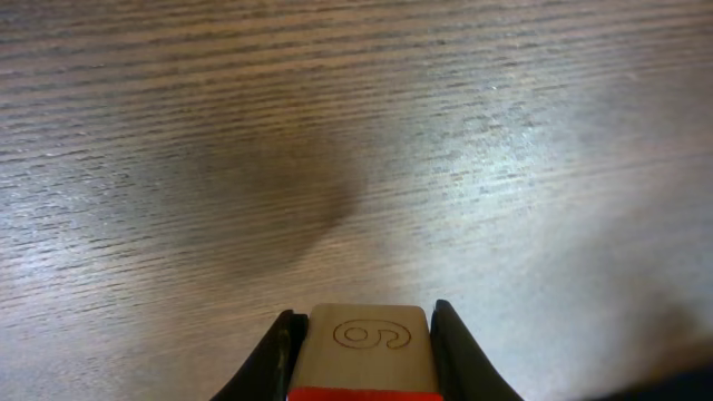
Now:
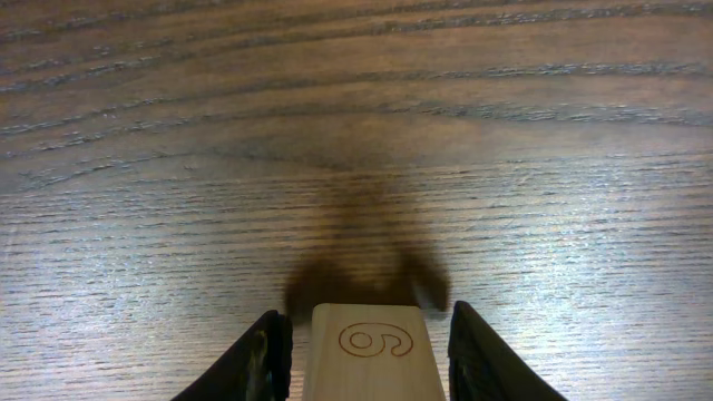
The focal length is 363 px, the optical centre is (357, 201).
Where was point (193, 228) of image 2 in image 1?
[197, 47]
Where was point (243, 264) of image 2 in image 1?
[265, 95]
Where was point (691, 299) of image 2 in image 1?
[691, 106]
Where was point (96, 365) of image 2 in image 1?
[90, 245]
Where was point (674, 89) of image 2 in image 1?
out of view
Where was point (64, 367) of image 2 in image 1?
[49, 252]
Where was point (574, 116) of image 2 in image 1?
out of view
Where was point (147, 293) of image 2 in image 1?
[144, 145]
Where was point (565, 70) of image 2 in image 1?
out of view
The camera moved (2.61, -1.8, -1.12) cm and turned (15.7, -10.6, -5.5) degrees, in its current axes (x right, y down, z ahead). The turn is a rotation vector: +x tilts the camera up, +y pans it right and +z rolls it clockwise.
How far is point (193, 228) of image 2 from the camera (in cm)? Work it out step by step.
In image 1: (197, 47)
Lens distortion: small
With the camera's turn undone = (197, 47) rotated by (-15.7, 10.6, 5.5) degrees = (289, 150)
Disparity in x = 289 - 193 = 96 px
Pixels from centre = 289 - 357 = -68 px
Depth = (focal length × move right - pixels from centre × move ahead) / disparity = (363 × 2.61 - (-68) × (-1.12)) / 96 = (947.43 - 76.16) / 96 = 871.27 / 96 = 9.1 cm
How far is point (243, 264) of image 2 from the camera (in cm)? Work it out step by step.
In image 1: (265, 95)
Lens distortion: small
With the camera's turn undone = (265, 95) rotated by (-15.7, 10.6, 5.5) degrees = (342, 194)
Disparity in x = 342 - 243 = 99 px
Pixels from centre = 342 - 357 = -15 px
Depth = (focal length × move right - pixels from centre × move ahead) / disparity = (363 × 2.61 - (-15) × (-1.12)) / 99 = (947.43 - 16.8) / 99 = 930.63 / 99 = 9.4 cm
